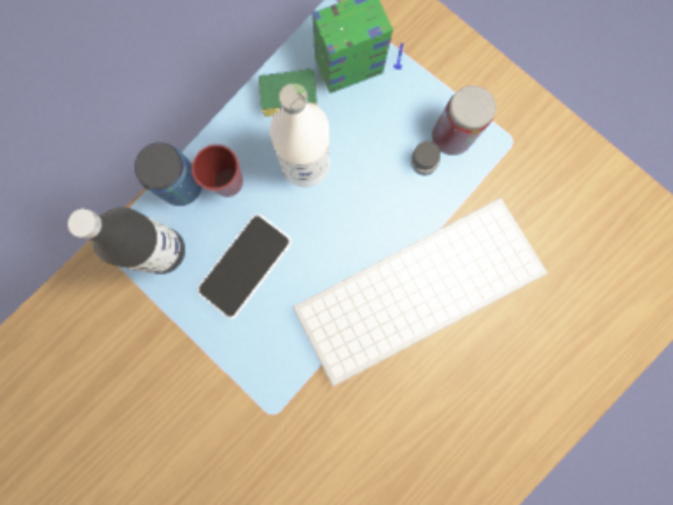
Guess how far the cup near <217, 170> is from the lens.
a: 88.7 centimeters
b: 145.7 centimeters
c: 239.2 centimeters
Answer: a
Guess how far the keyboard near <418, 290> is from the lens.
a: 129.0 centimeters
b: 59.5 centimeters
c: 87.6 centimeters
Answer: c
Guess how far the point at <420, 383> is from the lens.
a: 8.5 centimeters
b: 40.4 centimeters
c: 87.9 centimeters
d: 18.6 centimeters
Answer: c
